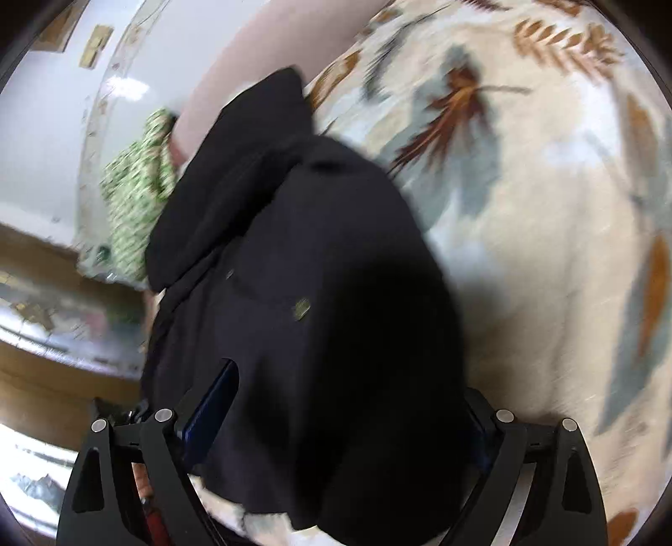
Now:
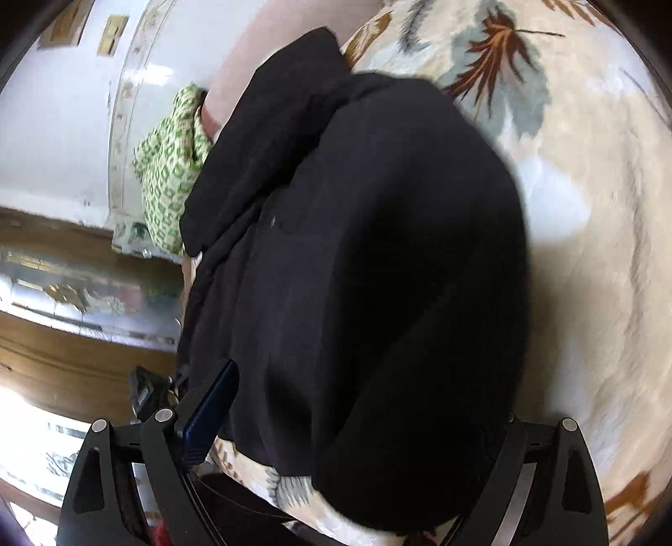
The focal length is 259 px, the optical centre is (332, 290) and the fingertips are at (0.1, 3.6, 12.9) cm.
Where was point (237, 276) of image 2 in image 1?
[197, 317]
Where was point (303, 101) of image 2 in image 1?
[261, 158]
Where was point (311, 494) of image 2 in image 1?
[276, 527]
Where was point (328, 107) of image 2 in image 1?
[283, 164]
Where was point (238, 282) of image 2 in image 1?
[198, 324]
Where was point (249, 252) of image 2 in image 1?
[209, 296]
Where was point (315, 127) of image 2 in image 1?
[269, 183]
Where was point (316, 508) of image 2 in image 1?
[279, 537]
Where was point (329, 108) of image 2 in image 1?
[284, 166]
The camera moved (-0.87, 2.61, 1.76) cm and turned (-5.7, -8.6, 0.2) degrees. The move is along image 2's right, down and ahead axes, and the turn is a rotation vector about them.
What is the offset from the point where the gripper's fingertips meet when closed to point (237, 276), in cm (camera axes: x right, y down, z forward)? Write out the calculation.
Match in image 1: (197, 317)
Lens distortion: too large to triangulate
Estimated depth ≈ 30.9 cm
Right of the camera ≈ -11.9 cm
Down from the camera ≈ -1.7 cm
From the fingertips = (right, down, depth) − fingertips = (-11.9, -1.7, 30.9) − (0.1, 3.6, 12.9) = (-12.0, -5.3, 18.0) cm
Is that point where the fingertips would close? no
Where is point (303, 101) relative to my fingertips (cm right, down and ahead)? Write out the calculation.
Match in image 1: (261, 158)
Lens distortion: too large to triangulate
Estimated depth ≈ 19.5 cm
Right of the camera ≈ -2.7 cm
Down from the camera ≈ -17.7 cm
From the fingertips = (right, down, depth) − fingertips = (-2.7, -17.7, 19.5) − (0.1, 3.6, 12.9) = (-2.8, -21.3, 6.6) cm
Is that point where the fingertips would close? no
